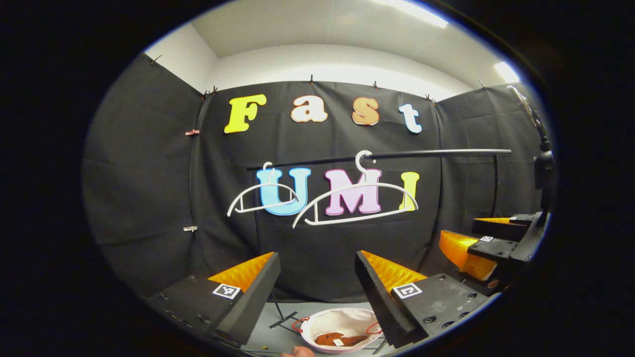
Is pixel (329, 251) less than 1300 millimetres from the camera?
Yes.

What distance separates pixel (362, 194) from the camera? Use a full sentence.
As far as I can tell, pixel (362, 194) is 942 millimetres from the camera.

depth from camera for pixel (360, 79)
Use a full sentence.
As far as I can tell, pixel (360, 79) is 1104 millimetres from the camera.

